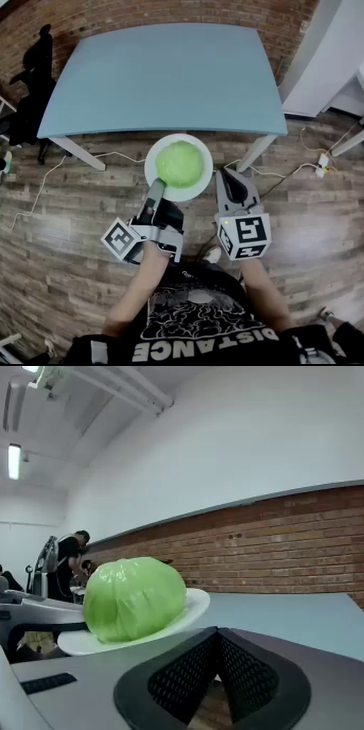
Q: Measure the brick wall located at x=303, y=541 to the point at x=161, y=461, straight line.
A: Around 1.41 m.
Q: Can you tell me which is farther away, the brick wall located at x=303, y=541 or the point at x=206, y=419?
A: That would be the point at x=206, y=419.
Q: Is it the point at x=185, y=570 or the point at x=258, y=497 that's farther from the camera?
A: I think the point at x=185, y=570.
